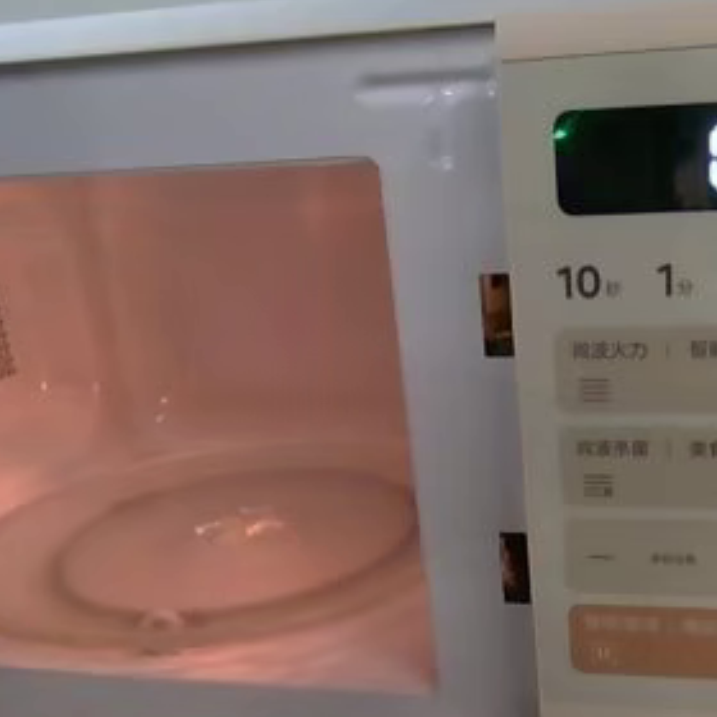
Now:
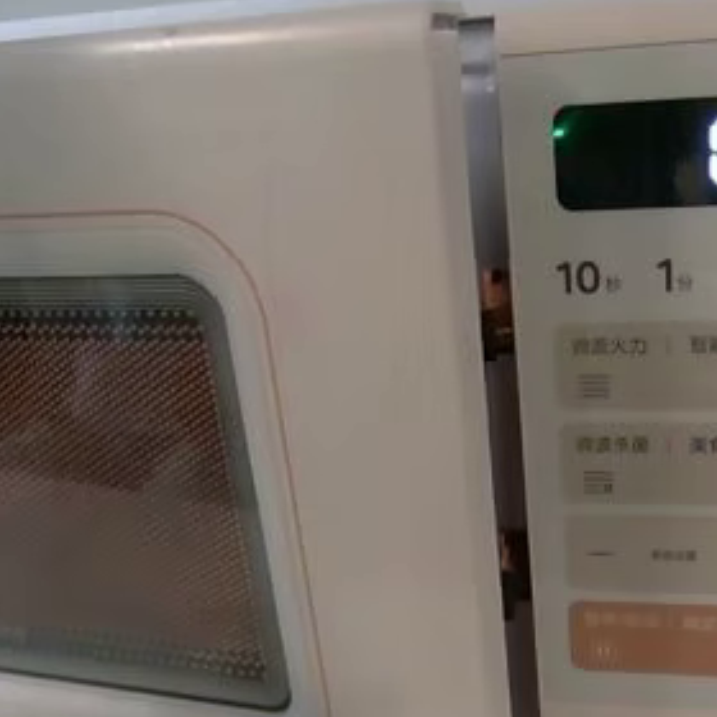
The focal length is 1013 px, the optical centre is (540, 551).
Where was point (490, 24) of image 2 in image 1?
[490, 29]
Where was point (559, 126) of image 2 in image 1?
[560, 130]
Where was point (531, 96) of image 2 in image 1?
[531, 101]
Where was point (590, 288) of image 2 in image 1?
[590, 292]
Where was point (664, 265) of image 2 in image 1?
[664, 269]
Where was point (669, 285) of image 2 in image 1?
[669, 289]
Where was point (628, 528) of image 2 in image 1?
[628, 531]
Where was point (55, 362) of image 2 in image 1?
moved
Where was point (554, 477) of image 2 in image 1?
[554, 480]
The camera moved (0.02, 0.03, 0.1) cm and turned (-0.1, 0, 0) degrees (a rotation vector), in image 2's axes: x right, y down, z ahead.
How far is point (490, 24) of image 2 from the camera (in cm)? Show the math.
Same point in image 1: (490, 29)
Lens distortion: small
Corrected for the turn = (490, 29) rotated by (0.1, 0, 0) degrees = (490, 27)
Disparity in y = 27 - 24 = 3 px, too small to triangulate
Estimated depth ≈ 23.4 cm
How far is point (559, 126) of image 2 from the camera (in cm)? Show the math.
Same point in image 1: (560, 130)
Lens distortion: small
Corrected for the turn = (560, 130) rotated by (0.1, 0, 0) degrees = (560, 128)
Disparity in y = 128 - 126 = 2 px, too small to triangulate
Estimated depth ≈ 23.6 cm
